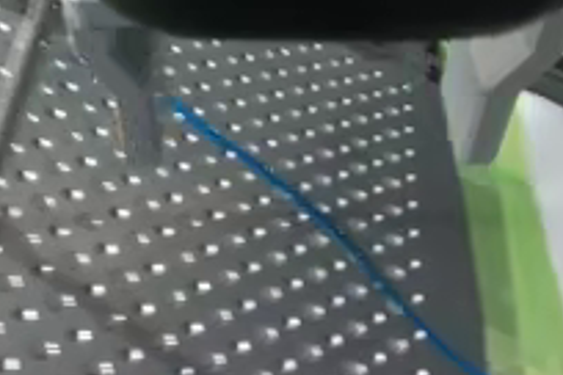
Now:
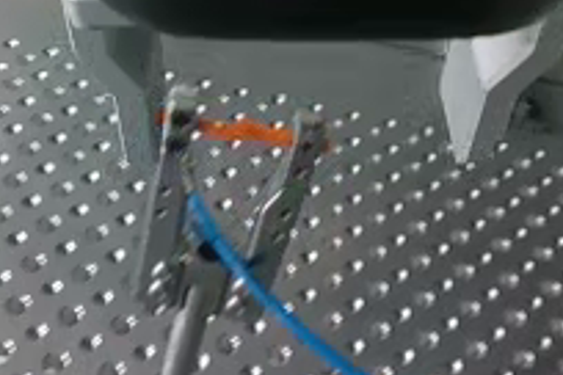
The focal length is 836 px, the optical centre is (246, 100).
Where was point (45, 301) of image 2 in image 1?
out of view
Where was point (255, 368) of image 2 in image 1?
[87, 158]
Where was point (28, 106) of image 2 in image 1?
out of view
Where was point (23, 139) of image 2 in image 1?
out of view
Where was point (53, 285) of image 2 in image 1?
out of view
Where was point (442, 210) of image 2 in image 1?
[284, 91]
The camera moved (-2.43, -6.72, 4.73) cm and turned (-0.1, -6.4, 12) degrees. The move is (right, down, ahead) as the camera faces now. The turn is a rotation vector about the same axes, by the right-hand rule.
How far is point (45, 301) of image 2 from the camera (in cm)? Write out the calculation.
Same point in image 1: out of view, so can't triangulate
Estimated depth ≈ 31.6 cm
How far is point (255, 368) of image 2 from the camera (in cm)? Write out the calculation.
Same point in image 1: (87, 158)
Lens distortion: small
Without the rotation = (87, 158) rotated by (0.1, 6.4, -12) degrees = (197, 177)
Shift in y = 177 − 368 = -191 px
Pixels from centre = 177 − 100 = 77 px
Depth = (focal length × move down − pixels from centre × move ahead) ÷ shift = (836 × (-6.72) − 77 × 4.73) ÷ (-191) = (-5617.92 − 364.21) ÷ (-191) = -5982.13 ÷ (-191) = 31.3 cm
